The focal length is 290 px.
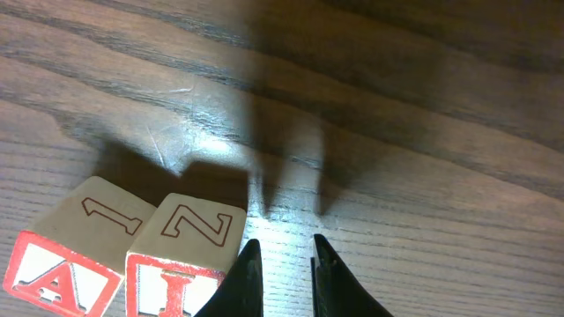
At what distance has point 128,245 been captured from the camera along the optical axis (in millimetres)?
91

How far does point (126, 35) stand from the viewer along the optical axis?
0.08 m

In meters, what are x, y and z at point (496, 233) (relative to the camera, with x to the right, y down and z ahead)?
(0.081, 0.029, 0.105)

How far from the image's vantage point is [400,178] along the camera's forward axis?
0.319 feet

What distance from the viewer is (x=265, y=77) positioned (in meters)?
0.09

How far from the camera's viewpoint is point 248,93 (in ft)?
0.29

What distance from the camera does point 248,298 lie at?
0.07m

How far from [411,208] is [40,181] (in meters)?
0.14

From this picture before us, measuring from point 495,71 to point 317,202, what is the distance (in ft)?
0.22

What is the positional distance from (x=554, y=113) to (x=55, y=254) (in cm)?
15.6

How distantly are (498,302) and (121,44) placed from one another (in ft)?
0.56

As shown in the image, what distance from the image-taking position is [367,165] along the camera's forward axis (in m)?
0.10

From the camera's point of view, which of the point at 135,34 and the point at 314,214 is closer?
the point at 135,34

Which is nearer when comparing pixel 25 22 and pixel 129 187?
pixel 25 22

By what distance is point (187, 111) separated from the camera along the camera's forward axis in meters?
0.09

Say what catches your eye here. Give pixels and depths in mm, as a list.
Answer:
- cube (70, 255): 84 mm
- tabletop (423, 132): 90 mm

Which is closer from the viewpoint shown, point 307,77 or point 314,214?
point 307,77

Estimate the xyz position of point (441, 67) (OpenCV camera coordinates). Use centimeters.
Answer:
(4.7, -2.6, 8.2)
